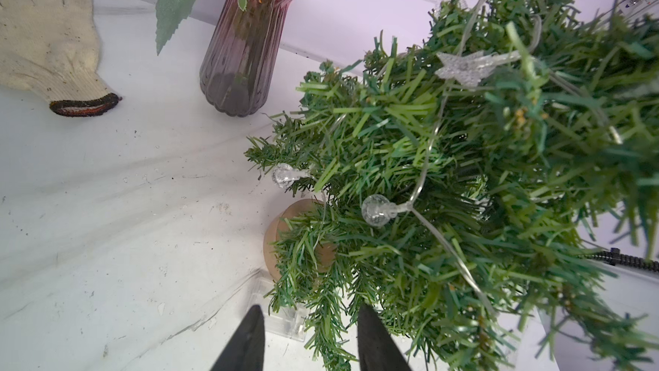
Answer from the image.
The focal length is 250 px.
Were the glove near (39,55) and the vase near (239,60) swapped, would the camera then see the vase near (239,60) to the right or left of the glove near (39,55)?
=> left
If columns are counted from the image's right edge, is the glove near (39,55)'s column number minus the vase near (239,60)'s positive or negative?
=> positive
